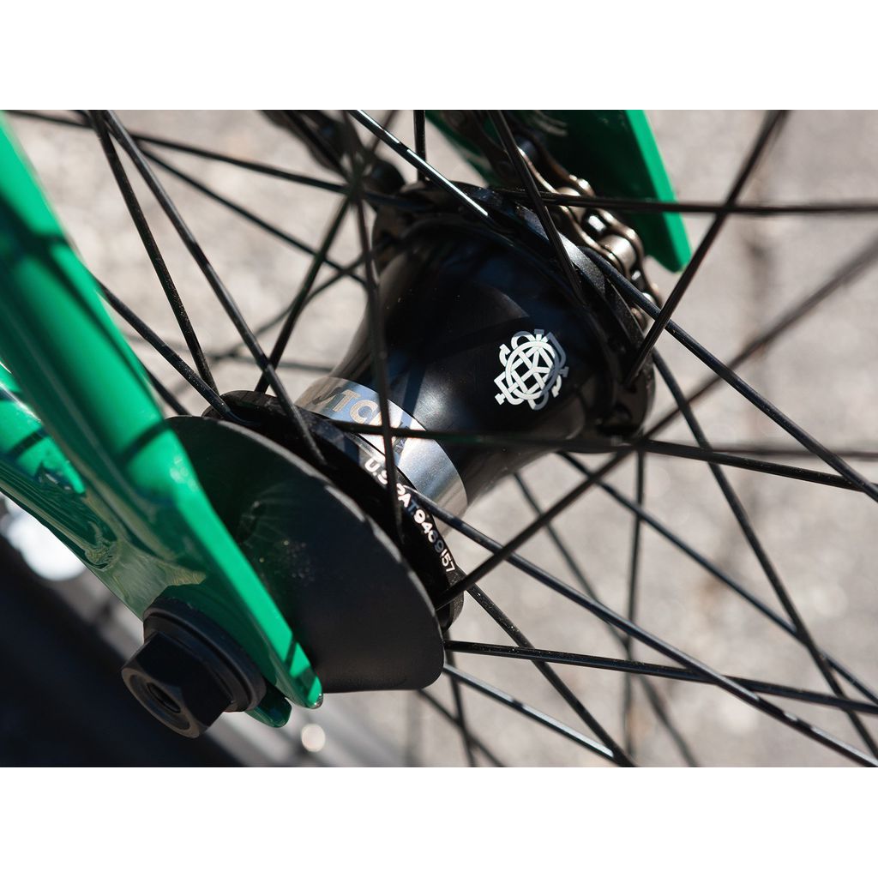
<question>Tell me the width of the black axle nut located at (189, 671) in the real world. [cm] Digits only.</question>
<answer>2.2</answer>
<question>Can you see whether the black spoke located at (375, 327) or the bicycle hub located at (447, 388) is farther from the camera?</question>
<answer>bicycle hub</answer>
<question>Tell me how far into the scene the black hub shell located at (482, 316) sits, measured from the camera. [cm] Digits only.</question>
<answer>34.0</answer>
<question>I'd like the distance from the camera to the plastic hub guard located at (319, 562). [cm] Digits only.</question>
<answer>31.0</answer>
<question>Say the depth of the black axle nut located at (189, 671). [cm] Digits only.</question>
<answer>31.8</answer>
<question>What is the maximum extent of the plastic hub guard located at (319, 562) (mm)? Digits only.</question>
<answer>71</answer>
